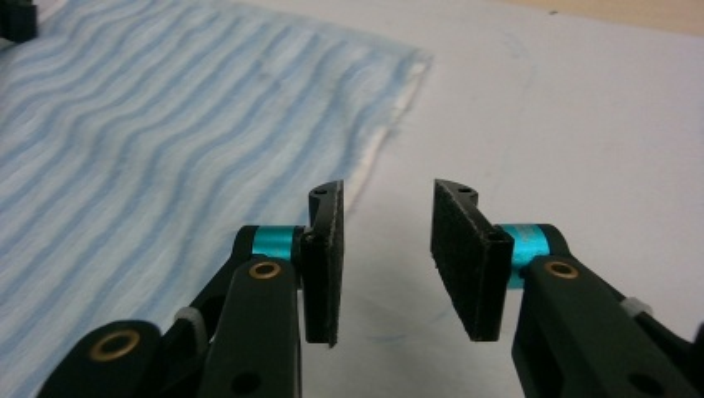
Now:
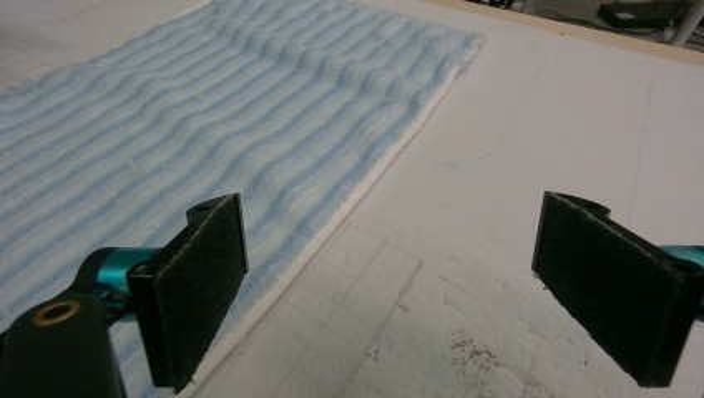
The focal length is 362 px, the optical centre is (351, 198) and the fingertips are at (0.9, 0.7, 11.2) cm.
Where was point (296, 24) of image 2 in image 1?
[145, 59]
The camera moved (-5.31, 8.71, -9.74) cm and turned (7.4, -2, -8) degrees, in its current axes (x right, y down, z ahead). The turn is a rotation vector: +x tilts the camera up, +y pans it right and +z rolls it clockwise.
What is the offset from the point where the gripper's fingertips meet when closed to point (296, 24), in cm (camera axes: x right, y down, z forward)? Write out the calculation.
In image 1: (145, 59)
Lens distortion: small
With the camera's turn undone = (145, 59) rotated by (-7.4, 2, 8) degrees = (187, 88)
Shift in x = 187 - 296 = -109 px
Pixels from centre = 187 - 351 = -164 px
Depth = (focal length * move right - pixels from centre * move ahead) / shift = (362 * (-5.31) - (-164) * (-9.74)) / (-109) = (-1922.22 - 1597.36) / (-109) = -3519.58 / (-109) = 32.3 cm
Right of the camera ≈ -5.0 cm
Down from the camera ≈ -15.7 cm
Offset = (right, down, depth) - fingertips = (-5.0, -15.7, 32.3) - (0.9, 0.7, 11.2) = (-5.9, -16.4, 21.1) cm
Between the fingers? no
